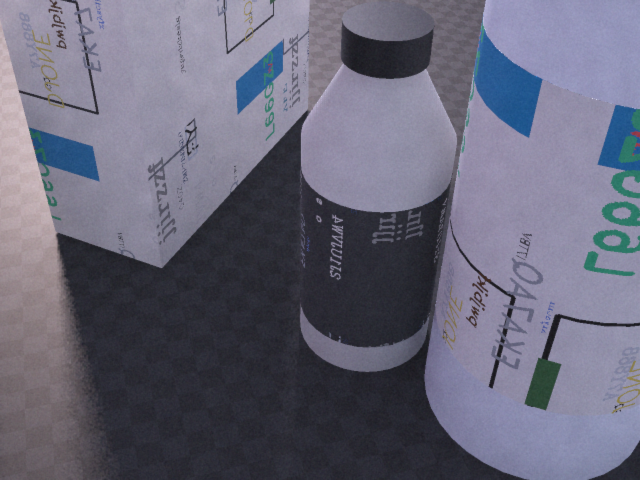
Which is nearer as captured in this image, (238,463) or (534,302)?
(534,302)

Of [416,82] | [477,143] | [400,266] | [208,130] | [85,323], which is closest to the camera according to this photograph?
[477,143]

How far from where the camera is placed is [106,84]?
12.15 inches

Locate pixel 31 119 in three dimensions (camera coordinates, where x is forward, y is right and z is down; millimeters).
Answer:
(341, -127, -53)

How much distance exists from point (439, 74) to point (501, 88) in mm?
320

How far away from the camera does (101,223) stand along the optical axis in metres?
0.364

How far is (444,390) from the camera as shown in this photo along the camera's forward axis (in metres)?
0.290

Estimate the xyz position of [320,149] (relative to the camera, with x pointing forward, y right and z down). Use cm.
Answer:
(26.4, 0.0, -3.1)

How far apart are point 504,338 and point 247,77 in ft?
0.677

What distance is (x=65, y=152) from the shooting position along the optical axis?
344 mm

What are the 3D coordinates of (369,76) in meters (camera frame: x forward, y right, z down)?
(0.248, 0.016, -0.053)

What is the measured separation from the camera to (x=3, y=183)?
415 mm

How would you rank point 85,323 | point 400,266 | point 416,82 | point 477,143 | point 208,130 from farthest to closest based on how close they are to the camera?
point 208,130, point 85,323, point 400,266, point 416,82, point 477,143

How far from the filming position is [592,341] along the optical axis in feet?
0.766

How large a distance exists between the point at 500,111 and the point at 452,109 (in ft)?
0.915

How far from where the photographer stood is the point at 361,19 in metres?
0.251

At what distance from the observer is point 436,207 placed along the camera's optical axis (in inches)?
10.87

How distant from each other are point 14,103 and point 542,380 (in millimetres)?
371

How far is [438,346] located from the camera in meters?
0.288

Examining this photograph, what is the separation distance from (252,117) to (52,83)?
0.381 ft

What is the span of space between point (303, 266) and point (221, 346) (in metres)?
0.054

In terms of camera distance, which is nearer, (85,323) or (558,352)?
(558,352)
